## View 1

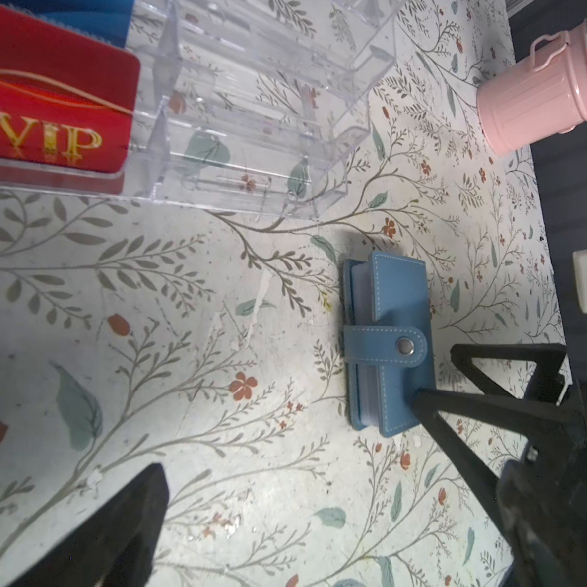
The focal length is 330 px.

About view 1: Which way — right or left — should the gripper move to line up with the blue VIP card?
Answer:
Left
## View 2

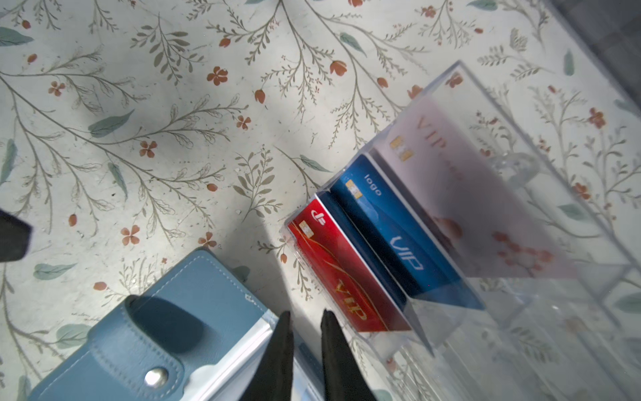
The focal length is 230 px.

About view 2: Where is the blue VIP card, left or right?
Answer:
Right
